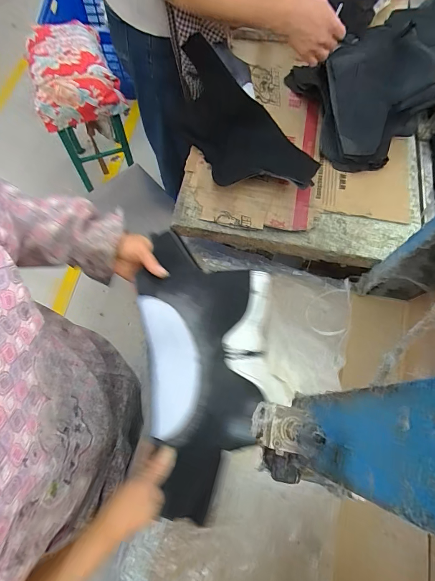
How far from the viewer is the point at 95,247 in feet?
1.403

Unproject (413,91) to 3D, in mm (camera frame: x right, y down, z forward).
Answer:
(380, -385, 630)

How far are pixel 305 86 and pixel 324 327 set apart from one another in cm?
58.2

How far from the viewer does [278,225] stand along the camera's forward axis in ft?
2.172

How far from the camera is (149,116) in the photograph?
978mm

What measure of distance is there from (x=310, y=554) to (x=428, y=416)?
1.871ft

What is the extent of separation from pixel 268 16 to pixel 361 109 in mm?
260

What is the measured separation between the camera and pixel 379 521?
1.783ft

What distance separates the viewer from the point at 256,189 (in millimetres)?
701

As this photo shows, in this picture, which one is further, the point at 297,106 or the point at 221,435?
the point at 297,106

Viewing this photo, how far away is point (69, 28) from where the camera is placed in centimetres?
119.6

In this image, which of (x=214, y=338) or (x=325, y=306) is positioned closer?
(x=214, y=338)

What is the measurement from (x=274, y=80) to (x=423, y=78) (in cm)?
35.0

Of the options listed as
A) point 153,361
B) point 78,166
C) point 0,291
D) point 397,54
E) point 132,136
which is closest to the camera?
point 0,291

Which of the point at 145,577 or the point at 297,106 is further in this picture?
the point at 297,106

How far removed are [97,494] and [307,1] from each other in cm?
90.7

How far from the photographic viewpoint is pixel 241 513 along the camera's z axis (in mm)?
565

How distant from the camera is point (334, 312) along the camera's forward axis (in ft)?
2.224

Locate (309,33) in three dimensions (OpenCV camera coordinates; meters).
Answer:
(0.165, -0.460, 0.581)

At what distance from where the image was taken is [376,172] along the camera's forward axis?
28.23 inches

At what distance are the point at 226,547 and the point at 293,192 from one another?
67.0cm

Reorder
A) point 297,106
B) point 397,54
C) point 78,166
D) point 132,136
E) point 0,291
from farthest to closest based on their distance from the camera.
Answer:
point 132,136
point 78,166
point 297,106
point 397,54
point 0,291

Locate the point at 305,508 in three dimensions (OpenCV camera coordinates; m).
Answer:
(0.153, 0.377, 0.562)
